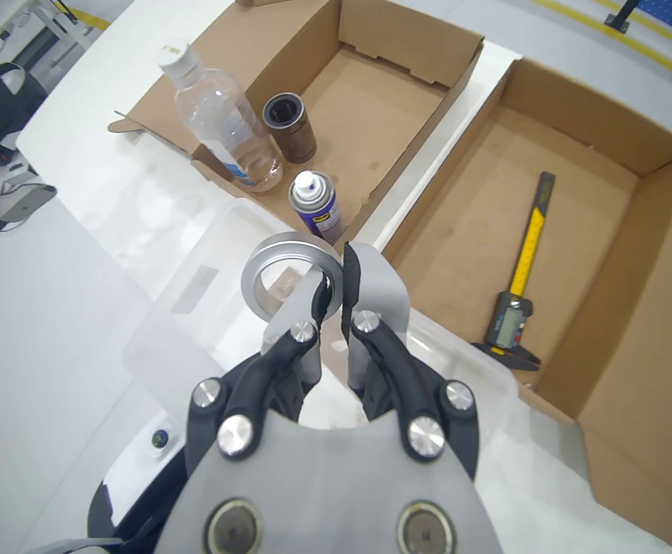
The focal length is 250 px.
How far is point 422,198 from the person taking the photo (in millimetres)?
262

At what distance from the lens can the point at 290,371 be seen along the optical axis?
0.266 feet

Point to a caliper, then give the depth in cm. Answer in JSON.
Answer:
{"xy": [526, 263], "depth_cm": 27.3}

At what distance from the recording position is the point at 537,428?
0.25 m

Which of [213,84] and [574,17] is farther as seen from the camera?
[574,17]

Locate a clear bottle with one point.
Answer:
[222,126]

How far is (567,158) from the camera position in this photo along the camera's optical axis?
0.29m

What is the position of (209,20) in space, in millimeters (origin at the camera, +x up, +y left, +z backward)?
(481, 244, -454)

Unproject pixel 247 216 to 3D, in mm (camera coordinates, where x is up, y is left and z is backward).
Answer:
(52, 92, -264)

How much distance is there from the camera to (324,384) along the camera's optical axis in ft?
0.94

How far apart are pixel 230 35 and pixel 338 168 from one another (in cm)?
31.8

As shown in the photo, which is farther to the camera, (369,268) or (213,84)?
(213,84)

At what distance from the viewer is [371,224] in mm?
320

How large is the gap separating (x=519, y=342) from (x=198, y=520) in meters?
0.30

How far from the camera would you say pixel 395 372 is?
0.07 metres

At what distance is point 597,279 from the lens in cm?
26.1

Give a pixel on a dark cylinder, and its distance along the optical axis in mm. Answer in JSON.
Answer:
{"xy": [292, 126], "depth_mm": 286}

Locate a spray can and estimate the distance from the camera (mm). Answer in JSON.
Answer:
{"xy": [314, 208], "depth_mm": 232}

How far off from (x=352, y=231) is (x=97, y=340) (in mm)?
1498

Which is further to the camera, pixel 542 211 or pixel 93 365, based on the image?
pixel 93 365

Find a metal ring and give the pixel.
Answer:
(251, 280)

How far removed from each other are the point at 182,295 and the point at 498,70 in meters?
0.50
